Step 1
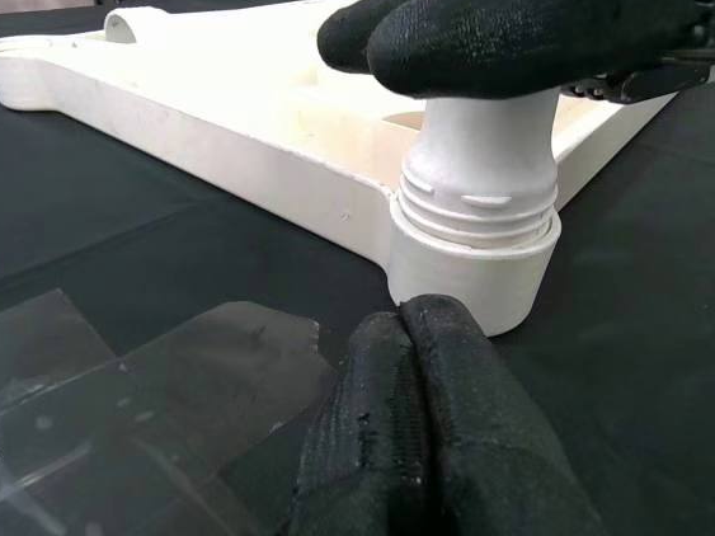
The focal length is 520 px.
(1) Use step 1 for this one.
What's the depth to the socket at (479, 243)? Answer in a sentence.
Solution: The camera is 14.0cm from the socket at (479, 243).
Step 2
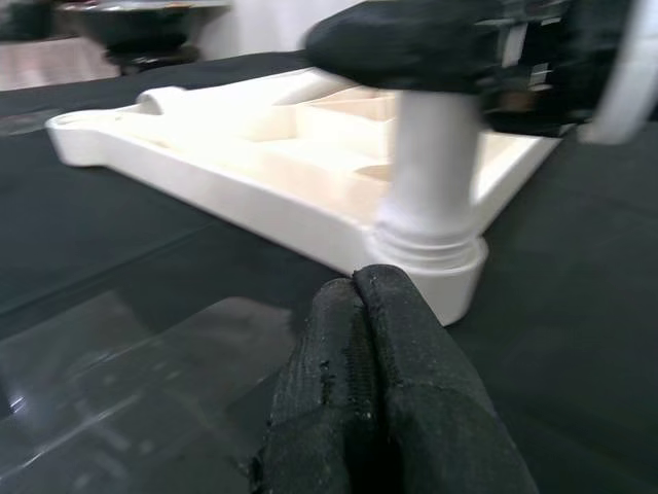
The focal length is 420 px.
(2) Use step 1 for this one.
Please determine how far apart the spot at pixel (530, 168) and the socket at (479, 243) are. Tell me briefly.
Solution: roughly 2.4cm
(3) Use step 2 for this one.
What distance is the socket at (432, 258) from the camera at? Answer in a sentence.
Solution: I'd say 16.4cm.
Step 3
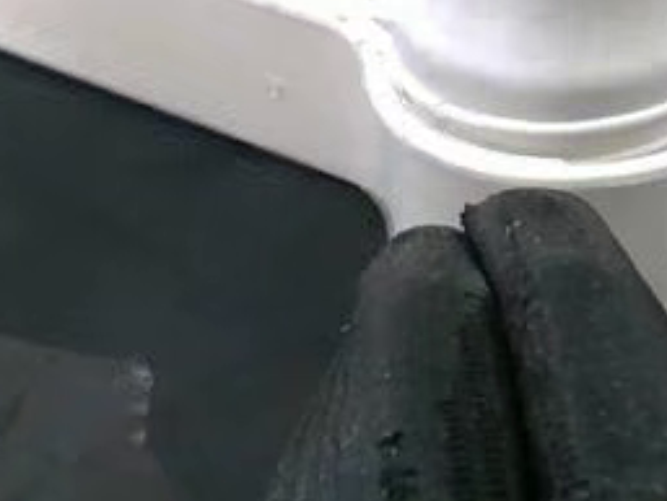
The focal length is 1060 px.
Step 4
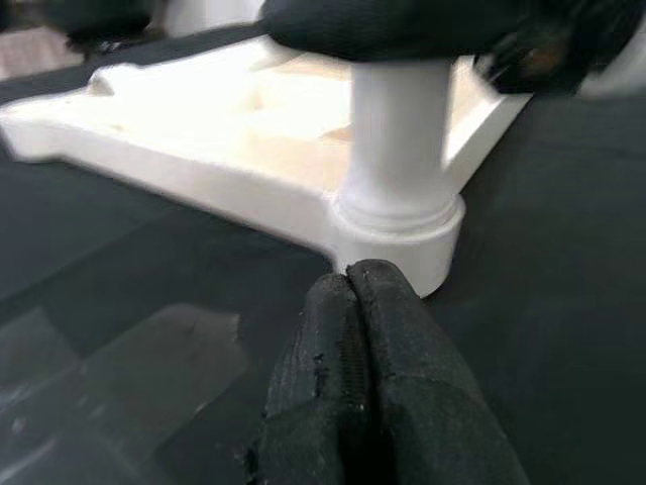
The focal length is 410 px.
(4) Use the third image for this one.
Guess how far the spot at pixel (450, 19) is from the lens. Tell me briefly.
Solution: 12.0cm.
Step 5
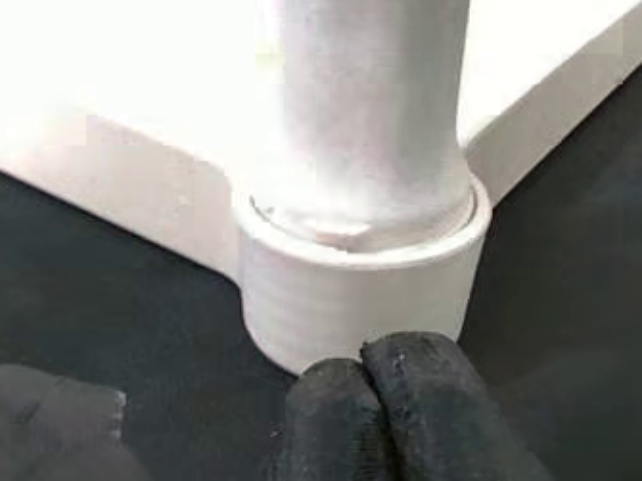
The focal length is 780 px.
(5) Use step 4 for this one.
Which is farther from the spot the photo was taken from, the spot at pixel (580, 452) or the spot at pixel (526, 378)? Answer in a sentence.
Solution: The more distant is the spot at pixel (526, 378).
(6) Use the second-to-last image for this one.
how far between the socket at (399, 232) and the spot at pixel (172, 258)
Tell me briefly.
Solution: About 11.7cm.
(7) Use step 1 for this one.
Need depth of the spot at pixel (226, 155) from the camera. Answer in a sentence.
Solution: It's about 21.7cm away.
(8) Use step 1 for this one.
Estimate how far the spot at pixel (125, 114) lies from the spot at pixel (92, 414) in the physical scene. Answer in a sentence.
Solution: My estimate is 17.7cm.
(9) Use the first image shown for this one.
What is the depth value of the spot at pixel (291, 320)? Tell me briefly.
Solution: Approximately 16.8cm.
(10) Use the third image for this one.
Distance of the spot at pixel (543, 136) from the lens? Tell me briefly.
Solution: Roughly 11.9cm from the viewpoint.
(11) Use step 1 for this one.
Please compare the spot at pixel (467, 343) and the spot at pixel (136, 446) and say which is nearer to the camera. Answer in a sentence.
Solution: The spot at pixel (467, 343) is in front.
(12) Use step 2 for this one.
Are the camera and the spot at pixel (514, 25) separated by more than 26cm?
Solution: No.
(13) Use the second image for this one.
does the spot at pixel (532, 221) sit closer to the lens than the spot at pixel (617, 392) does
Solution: No.
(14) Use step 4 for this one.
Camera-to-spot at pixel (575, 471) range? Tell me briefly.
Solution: Somewhere near 11.1cm.
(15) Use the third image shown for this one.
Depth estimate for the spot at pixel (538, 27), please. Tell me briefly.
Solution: Looks like 11.4cm.
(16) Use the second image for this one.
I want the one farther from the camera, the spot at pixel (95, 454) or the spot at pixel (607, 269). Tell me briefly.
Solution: The spot at pixel (607, 269).
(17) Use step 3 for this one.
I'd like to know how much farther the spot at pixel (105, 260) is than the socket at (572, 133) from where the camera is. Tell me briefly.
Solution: About 5.0cm further away.
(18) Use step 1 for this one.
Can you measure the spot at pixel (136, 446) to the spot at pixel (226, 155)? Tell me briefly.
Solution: About 12.8cm, straight-line.
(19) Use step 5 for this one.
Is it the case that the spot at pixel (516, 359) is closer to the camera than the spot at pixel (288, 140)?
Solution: No.
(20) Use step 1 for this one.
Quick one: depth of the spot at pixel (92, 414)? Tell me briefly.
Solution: Roughly 13.4cm.
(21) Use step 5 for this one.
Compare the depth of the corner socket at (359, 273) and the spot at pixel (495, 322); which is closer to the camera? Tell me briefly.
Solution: the corner socket at (359, 273)
